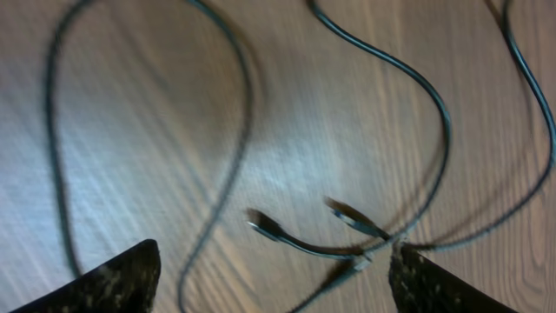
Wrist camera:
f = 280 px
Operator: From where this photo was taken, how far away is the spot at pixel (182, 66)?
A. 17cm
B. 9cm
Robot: A. 17cm
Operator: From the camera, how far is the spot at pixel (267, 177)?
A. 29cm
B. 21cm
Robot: B. 21cm
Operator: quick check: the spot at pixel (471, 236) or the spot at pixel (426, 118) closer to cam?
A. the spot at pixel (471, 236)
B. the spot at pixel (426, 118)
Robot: B. the spot at pixel (426, 118)
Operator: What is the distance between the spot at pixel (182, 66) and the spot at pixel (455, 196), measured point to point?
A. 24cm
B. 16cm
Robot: A. 24cm
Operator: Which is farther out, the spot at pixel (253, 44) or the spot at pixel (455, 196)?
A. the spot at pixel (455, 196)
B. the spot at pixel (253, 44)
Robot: A. the spot at pixel (455, 196)
